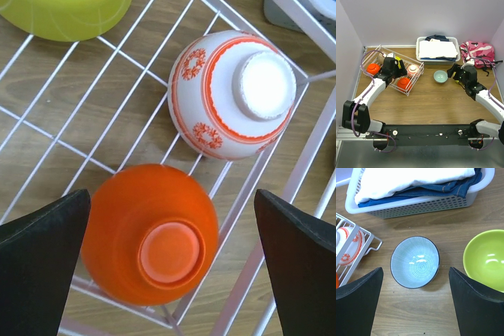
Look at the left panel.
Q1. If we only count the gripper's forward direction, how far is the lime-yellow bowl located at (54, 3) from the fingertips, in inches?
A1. 4.3 in.

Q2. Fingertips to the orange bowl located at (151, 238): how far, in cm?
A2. 5.1 cm.

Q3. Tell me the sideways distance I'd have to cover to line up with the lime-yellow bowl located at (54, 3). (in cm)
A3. Left 7.4 cm.

